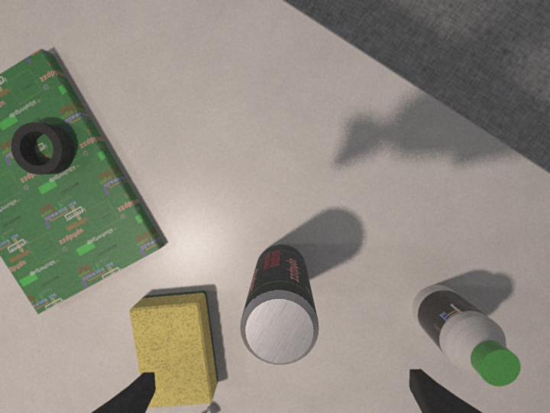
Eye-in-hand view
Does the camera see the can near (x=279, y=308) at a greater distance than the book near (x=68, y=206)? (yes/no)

no

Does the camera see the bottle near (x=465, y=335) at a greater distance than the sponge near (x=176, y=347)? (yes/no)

no

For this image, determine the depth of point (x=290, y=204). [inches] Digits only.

13

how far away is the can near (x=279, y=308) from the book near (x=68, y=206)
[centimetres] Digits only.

25

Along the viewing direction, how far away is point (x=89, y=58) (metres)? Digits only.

0.33

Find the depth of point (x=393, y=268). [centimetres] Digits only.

34

